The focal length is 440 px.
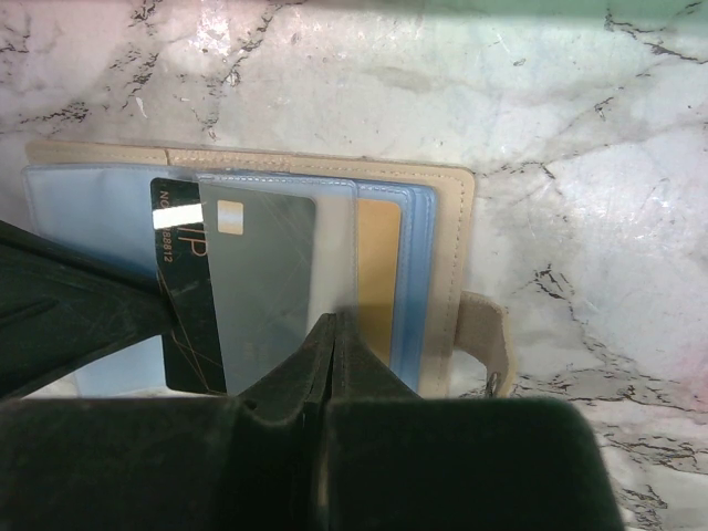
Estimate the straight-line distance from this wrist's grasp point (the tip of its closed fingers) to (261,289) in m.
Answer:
0.030

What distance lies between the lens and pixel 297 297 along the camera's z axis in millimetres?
150

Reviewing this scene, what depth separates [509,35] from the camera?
0.376ft

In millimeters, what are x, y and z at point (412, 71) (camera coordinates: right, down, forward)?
(16, -56, 123)

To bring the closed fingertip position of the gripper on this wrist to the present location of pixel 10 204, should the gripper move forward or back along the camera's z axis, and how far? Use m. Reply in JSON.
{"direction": "forward", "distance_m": 0.027}

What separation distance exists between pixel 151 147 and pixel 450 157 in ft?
0.338

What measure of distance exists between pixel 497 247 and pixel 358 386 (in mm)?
75

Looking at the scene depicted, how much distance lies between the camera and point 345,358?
10.1 cm

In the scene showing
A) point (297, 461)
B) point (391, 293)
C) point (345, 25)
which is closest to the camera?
point (297, 461)

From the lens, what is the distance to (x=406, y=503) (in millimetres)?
29

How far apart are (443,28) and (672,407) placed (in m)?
0.143

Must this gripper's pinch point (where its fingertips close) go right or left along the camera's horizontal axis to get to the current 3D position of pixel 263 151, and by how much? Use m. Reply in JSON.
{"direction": "left", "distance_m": 0.025}

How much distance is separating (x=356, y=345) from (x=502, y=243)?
0.196 feet

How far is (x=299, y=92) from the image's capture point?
13.3 centimetres

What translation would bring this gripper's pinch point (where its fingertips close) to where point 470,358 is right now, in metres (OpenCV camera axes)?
(0.046, 0.013, 0.005)

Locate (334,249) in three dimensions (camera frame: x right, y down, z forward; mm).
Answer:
(-7, -6, 140)

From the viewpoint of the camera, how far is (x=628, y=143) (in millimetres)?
118

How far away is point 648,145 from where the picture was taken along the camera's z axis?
117 millimetres

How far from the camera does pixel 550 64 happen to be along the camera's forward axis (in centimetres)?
11.5

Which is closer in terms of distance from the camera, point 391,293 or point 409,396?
point 409,396

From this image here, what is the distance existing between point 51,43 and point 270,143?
8.3cm

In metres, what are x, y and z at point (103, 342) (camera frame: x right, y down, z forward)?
(-0.086, 0.025, 0.145)

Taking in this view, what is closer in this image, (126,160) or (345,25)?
(345,25)

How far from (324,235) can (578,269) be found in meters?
0.080

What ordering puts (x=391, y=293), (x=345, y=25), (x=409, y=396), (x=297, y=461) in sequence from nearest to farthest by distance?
(x=297, y=461) → (x=409, y=396) → (x=345, y=25) → (x=391, y=293)

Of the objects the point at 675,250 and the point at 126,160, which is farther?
the point at 126,160

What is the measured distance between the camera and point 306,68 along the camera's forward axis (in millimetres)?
129
